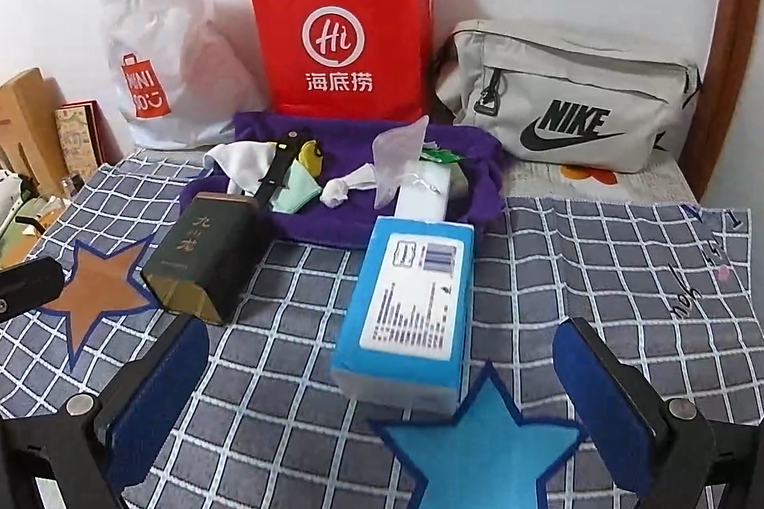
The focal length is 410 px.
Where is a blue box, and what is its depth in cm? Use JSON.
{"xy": [400, 350], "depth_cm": 26.8}
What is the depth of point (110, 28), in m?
0.449
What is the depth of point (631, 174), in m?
0.507
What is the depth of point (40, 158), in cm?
78.5
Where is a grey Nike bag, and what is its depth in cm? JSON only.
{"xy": [560, 95], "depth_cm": 46.7}
